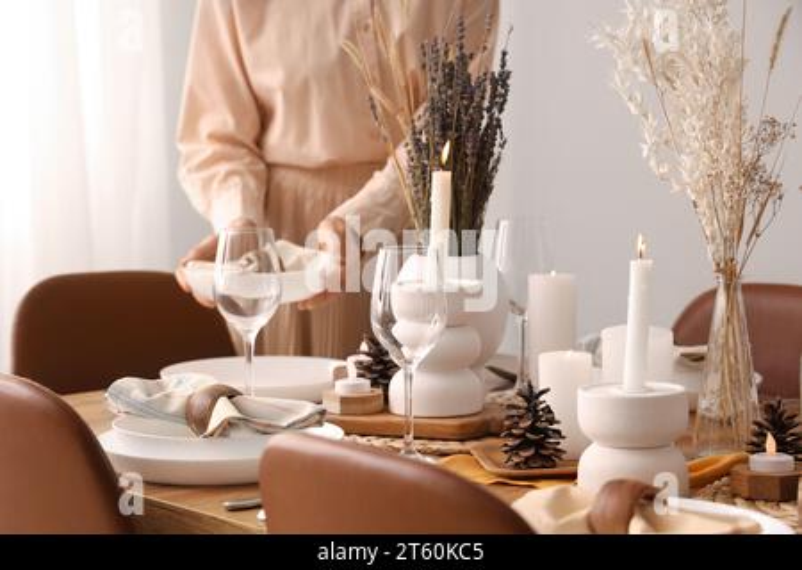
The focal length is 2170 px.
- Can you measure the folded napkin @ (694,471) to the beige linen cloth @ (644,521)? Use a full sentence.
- Measured in 3D, the distance from the folded napkin @ (694,471) to the beige linen cloth @ (644,521) is 1.0 feet.
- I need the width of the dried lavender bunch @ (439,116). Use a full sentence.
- The true width of the dried lavender bunch @ (439,116) is 0.5 feet.
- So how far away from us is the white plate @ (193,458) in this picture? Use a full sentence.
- The range from the camera to the white plate @ (193,458) is 7.4 feet.
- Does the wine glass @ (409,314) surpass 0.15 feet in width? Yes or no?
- Yes
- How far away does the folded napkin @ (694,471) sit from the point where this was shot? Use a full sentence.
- The camera sees the folded napkin @ (694,471) at a depth of 7.4 feet.
